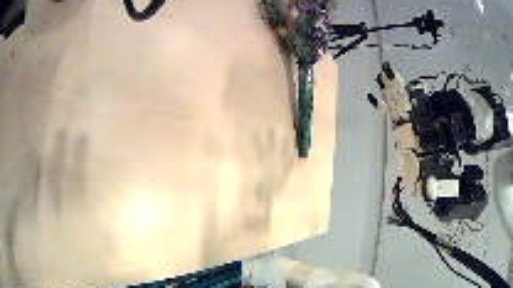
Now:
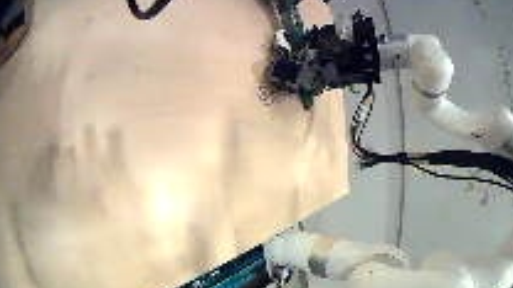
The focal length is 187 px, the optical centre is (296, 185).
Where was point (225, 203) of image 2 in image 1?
[220, 212]
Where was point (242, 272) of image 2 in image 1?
[218, 286]
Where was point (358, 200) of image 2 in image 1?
[337, 241]
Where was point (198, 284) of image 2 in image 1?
[173, 286]
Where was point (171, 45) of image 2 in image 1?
[209, 62]
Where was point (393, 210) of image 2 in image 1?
[367, 257]
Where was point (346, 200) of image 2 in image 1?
[326, 238]
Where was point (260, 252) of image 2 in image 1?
[238, 269]
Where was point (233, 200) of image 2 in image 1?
[227, 211]
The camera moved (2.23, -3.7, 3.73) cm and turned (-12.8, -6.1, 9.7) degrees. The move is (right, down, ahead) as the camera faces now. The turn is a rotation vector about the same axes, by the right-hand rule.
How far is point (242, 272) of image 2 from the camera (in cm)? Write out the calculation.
Same point in image 1: (218, 286)
Lens distortion: too large to triangulate
Depth by eye ≈ 39.9 cm
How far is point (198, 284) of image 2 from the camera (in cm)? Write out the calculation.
Same point in image 1: (173, 286)
Lens distortion: too large to triangulate
Depth by eye ≈ 32.4 cm
